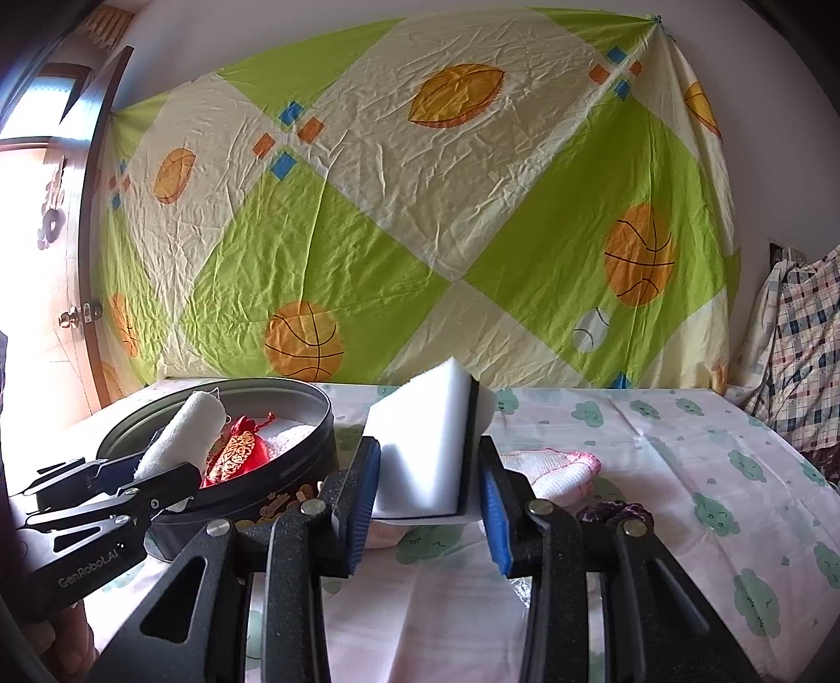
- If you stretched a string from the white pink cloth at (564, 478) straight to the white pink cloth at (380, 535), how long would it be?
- Around 13.8 cm.
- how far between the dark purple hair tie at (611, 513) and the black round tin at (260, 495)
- Roughly 24.8 cm in a straight line.
